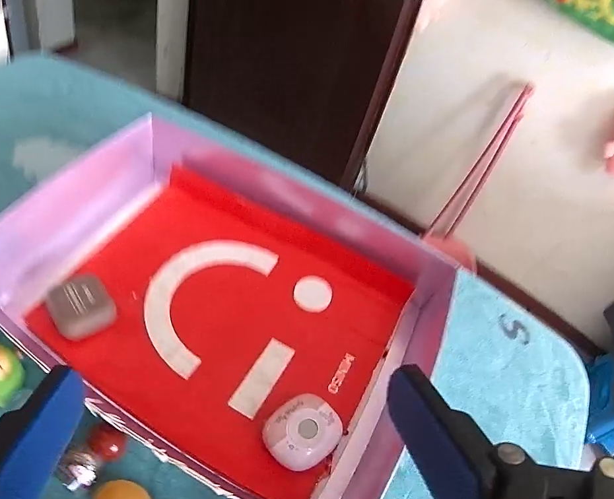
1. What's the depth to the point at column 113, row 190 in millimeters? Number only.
347
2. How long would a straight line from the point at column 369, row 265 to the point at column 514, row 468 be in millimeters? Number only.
282
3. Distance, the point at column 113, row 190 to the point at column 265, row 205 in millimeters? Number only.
146
